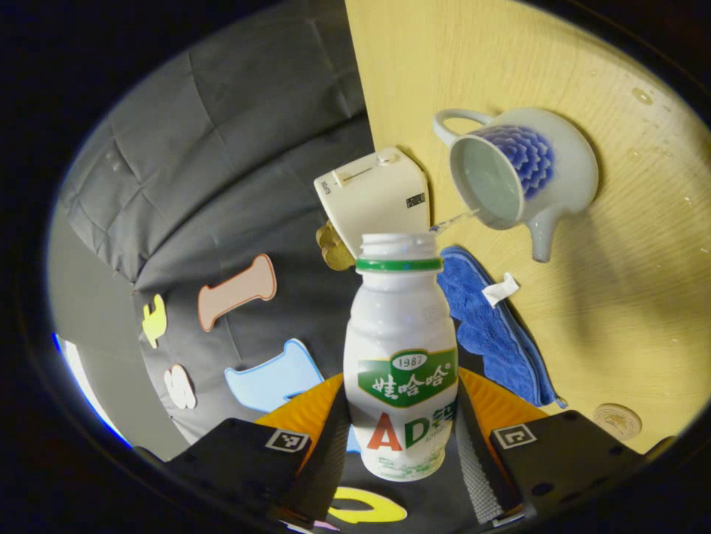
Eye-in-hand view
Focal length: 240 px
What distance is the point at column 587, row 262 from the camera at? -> 4.5 in
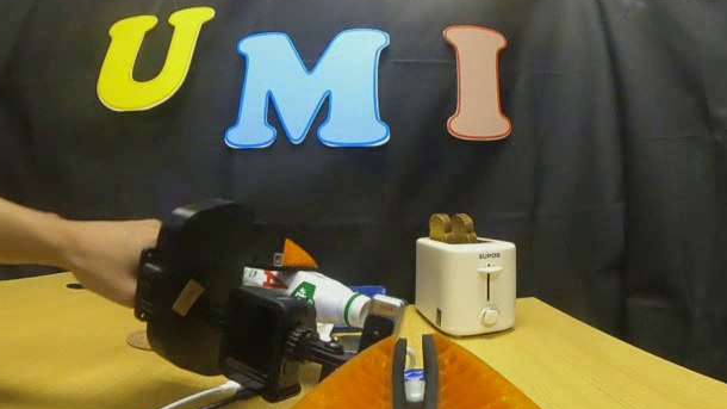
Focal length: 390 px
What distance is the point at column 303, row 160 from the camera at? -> 30.9 in
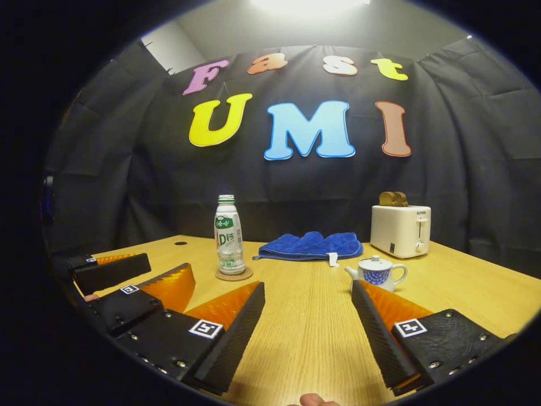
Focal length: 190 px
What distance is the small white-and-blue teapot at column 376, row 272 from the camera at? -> 9.1 in
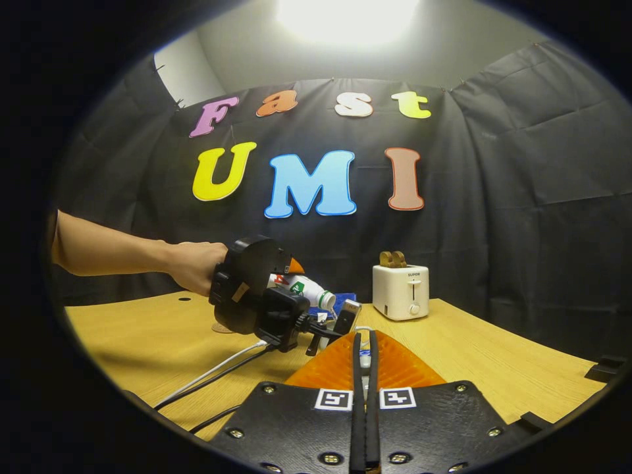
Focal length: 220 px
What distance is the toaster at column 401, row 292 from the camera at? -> 19.1 in
